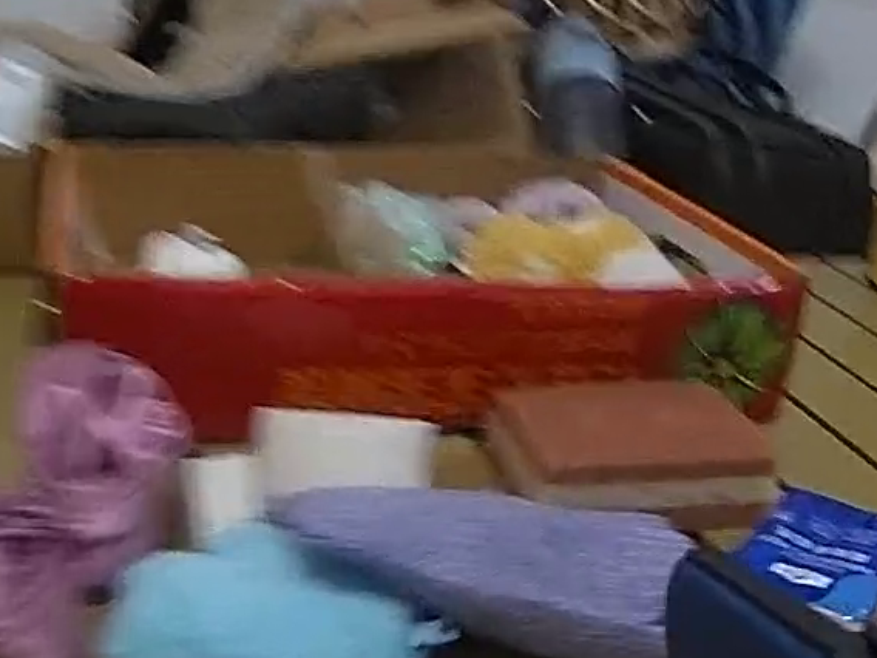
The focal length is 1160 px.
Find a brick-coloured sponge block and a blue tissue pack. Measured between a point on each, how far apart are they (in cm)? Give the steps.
Brick-coloured sponge block: at (635, 447), depth ≈ 40.8 cm
Blue tissue pack: at (828, 555), depth ≈ 35.0 cm
Difference in the image plane ≈ 6.2 cm
Depth difference = 40.8 - 35.0 = 5.8 cm
Straight-line distance = √(difference in the image plane² + depth difference²) = √(6.2² + 5.8²) = 8.5 cm
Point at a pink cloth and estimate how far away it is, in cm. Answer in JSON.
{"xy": [56, 485], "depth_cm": 34.1}
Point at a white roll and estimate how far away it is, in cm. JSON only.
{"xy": [341, 447], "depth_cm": 37.2}
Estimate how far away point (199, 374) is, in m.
0.437
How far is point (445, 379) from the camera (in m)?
0.459
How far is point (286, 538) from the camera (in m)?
0.321
